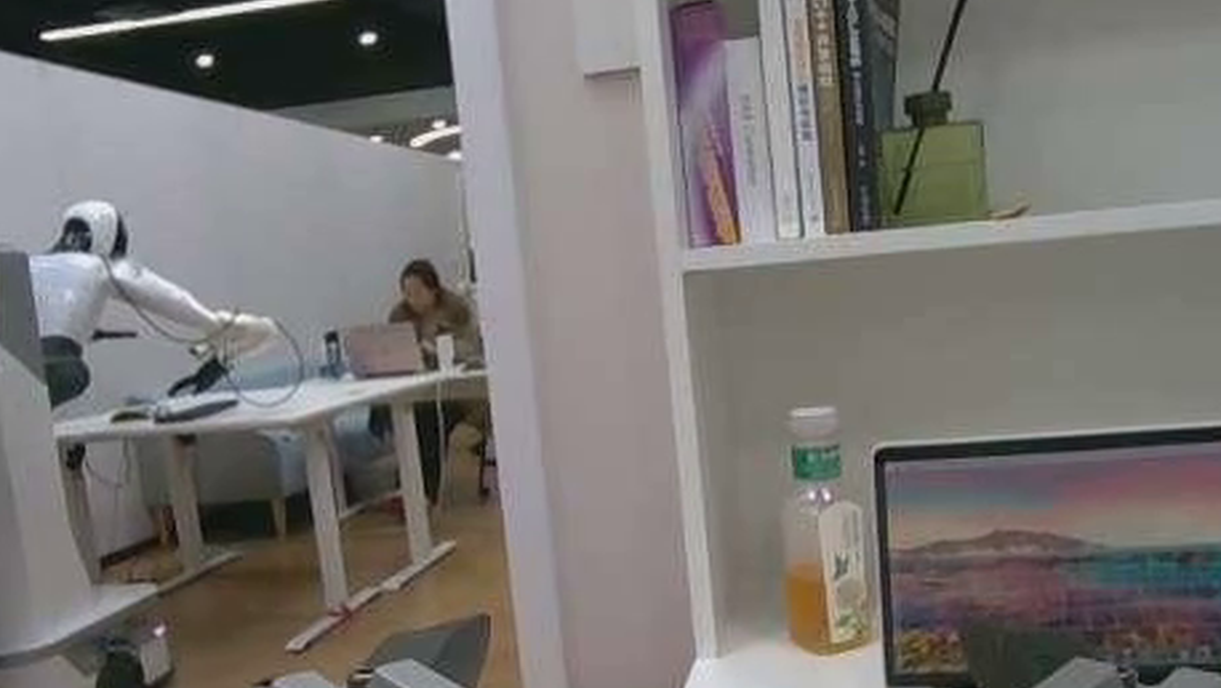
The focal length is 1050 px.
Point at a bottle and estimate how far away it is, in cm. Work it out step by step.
Location: (819, 521)
Opposite edges: (818, 408), (831, 653)
Size in the image = √((831 − 818)² + (653 − 408)²) = 245 px
Actual size ≈ 20.4 cm
Depth = focal length × actual size / size in the image = 1050 × 20.4 / 245 = 87.4 cm
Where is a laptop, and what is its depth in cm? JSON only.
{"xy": [377, 348], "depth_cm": 483.3}
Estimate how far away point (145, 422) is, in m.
3.36
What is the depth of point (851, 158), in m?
0.86
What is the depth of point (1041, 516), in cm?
68.3
